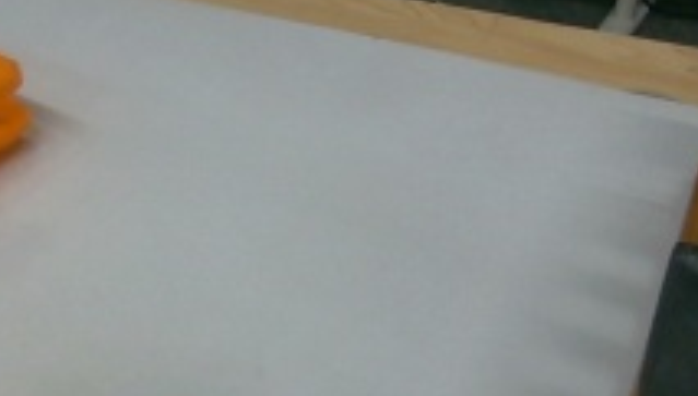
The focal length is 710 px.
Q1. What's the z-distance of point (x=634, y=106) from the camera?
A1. 392 millimeters.

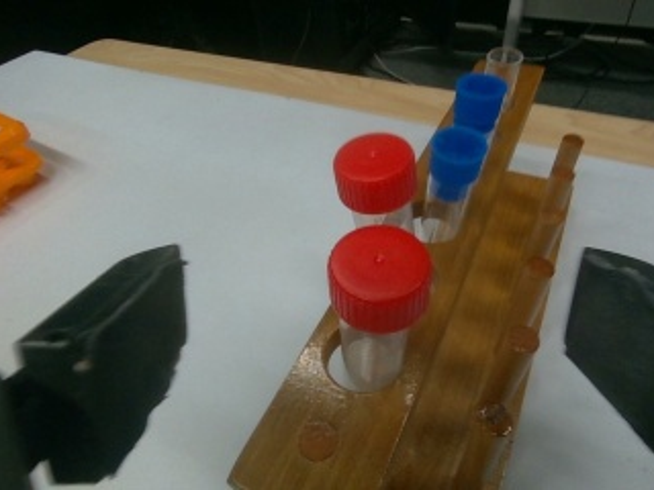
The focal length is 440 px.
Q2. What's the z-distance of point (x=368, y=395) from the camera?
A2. 117 millimeters.

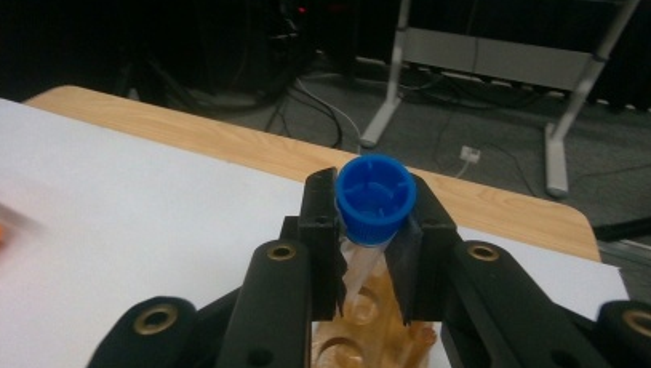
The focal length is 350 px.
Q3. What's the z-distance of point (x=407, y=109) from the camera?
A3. 1750 millimeters.

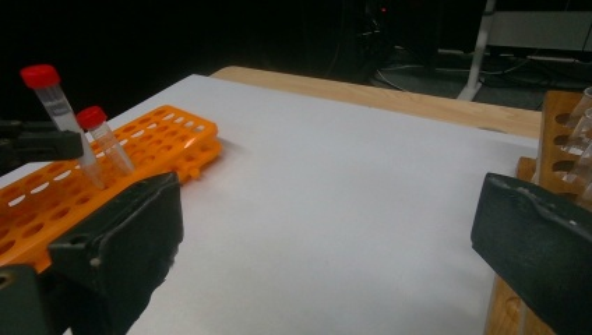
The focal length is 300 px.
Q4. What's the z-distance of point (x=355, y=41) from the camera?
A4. 1560 millimeters.

